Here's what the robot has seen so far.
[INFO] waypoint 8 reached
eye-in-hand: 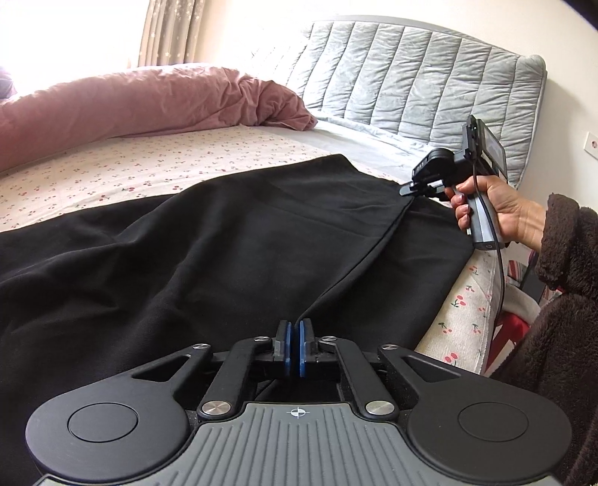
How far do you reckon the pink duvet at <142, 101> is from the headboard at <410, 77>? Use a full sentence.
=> The distance of the pink duvet at <142, 101> from the headboard at <410, 77> is about 975 mm.
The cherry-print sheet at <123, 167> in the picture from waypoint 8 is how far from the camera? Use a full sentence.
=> Looking through the camera, the cherry-print sheet at <123, 167> in the picture from waypoint 8 is about 351 mm away.
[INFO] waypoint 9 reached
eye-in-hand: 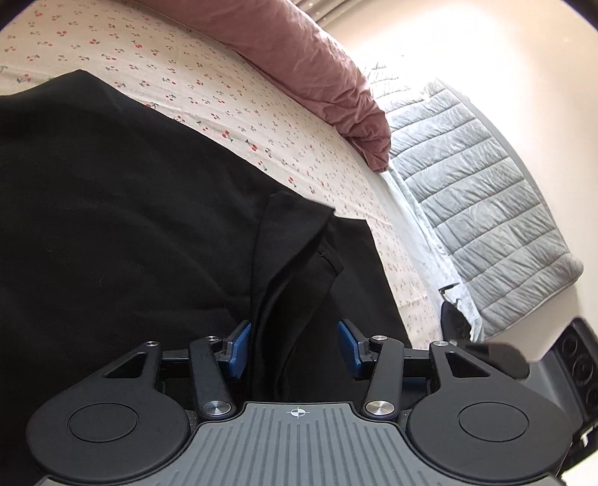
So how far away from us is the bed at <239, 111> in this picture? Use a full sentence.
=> Relative to the camera, the bed at <239, 111> sits at a depth of 309 mm.
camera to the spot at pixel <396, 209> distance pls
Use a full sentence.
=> The camera sees the spot at pixel <396, 209> at a depth of 858 mm.
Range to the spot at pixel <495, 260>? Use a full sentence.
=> In camera coordinates, the spot at pixel <495, 260> has a depth of 925 mm.
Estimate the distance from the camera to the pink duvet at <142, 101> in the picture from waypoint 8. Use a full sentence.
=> The distance between the camera and the pink duvet at <142, 101> in the picture from waypoint 8 comes out to 498 mm.
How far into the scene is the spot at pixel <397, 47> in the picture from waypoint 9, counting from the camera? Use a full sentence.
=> The depth of the spot at pixel <397, 47> in the picture from waypoint 9 is 1378 mm.
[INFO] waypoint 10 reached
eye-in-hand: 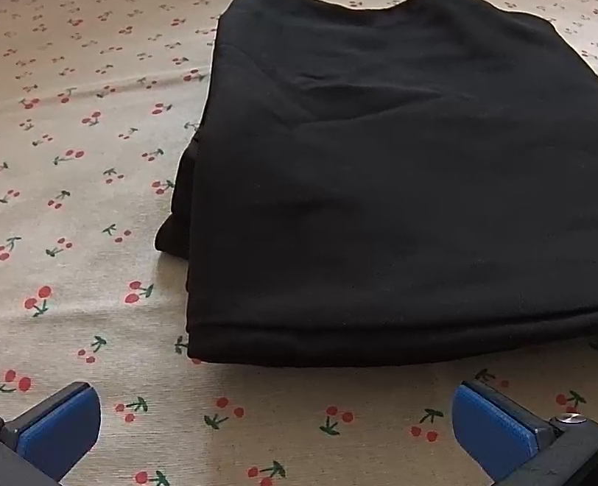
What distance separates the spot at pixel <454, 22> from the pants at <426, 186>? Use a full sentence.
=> The segment joining the spot at pixel <454, 22> and the pants at <426, 186> has a length of 177 mm.
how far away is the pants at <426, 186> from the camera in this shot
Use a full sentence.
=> The image puts the pants at <426, 186> at a depth of 229 mm.
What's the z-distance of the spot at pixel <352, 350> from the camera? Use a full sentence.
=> Relative to the camera, the spot at pixel <352, 350> sits at a depth of 178 mm.
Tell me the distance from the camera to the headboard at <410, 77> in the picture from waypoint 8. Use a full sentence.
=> The headboard at <410, 77> in the picture from waypoint 8 lies at roughly 896 mm from the camera.
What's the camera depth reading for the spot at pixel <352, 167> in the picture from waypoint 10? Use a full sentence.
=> Looking through the camera, the spot at pixel <352, 167> in the picture from waypoint 10 is about 234 mm away.
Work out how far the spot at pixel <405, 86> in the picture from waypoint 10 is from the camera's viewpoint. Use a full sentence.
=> The distance from the camera to the spot at pixel <405, 86> in the picture from waypoint 10 is 285 mm.
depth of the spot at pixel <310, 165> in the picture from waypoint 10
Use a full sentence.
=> The camera sees the spot at pixel <310, 165> in the picture from waypoint 10 at a depth of 232 mm.
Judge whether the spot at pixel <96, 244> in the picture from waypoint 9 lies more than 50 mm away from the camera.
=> yep
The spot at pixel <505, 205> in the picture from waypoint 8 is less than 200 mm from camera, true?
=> nope
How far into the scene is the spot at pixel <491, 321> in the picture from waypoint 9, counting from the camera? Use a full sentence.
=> The distance between the camera and the spot at pixel <491, 321> in the picture from waypoint 9 comes out to 892 mm.
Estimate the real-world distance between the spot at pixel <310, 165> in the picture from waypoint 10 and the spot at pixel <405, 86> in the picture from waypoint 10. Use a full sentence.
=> From the spot at pixel <310, 165> in the picture from waypoint 10 to the spot at pixel <405, 86> in the picture from waypoint 10 it is 91 mm.
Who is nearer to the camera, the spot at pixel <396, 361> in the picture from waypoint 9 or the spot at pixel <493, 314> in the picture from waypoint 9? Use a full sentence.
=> Of the spot at pixel <493, 314> in the picture from waypoint 9 and the spot at pixel <396, 361> in the picture from waypoint 9, the one nearer the lens is the spot at pixel <396, 361> in the picture from waypoint 9.
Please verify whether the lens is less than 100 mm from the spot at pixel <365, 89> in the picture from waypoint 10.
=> nope
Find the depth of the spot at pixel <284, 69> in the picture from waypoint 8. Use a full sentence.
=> The spot at pixel <284, 69> in the picture from waypoint 8 sits 1264 mm from the camera.
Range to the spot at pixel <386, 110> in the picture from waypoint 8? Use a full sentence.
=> The camera sees the spot at pixel <386, 110> in the picture from waypoint 8 at a depth of 987 mm.
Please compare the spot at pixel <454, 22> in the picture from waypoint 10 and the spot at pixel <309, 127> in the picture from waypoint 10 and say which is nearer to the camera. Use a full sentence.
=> Between the spot at pixel <454, 22> in the picture from waypoint 10 and the spot at pixel <309, 127> in the picture from waypoint 10, the one closer to the camera is the spot at pixel <309, 127> in the picture from waypoint 10.
